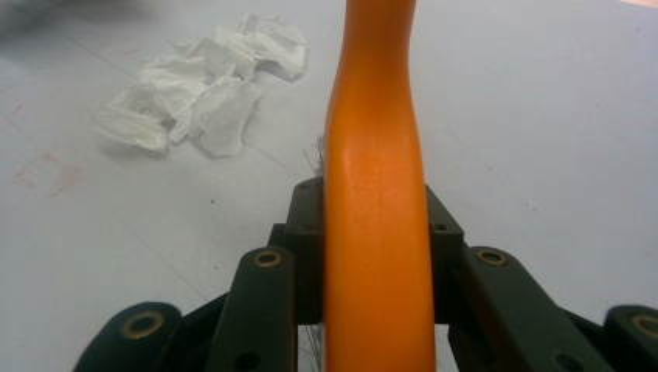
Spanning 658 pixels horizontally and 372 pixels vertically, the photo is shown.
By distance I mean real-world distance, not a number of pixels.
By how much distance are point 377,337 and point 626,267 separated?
0.590ft

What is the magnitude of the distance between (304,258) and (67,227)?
0.210 m

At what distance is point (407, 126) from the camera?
0.284 ft

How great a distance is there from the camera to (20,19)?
36.5cm

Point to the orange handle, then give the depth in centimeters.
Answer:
(376, 179), 8.0 centimeters

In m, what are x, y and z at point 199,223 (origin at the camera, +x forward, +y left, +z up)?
(0.208, 0.079, -0.024)

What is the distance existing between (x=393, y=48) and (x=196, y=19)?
12.60 inches

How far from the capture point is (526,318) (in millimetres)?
54

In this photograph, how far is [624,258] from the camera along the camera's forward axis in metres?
0.175

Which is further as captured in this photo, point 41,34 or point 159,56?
point 41,34

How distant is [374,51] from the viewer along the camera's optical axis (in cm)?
9.0

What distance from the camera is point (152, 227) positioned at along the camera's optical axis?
8.22 inches

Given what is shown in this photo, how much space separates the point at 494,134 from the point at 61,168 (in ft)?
1.002

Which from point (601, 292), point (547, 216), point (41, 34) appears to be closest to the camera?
point (601, 292)

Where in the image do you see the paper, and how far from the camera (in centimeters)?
(202,86), 25.5 centimeters

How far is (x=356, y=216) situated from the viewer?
0.076m

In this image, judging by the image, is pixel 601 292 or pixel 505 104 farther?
pixel 505 104

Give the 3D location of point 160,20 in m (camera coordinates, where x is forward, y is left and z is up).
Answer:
(0.343, 0.172, 0.169)

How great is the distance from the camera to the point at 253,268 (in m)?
0.069
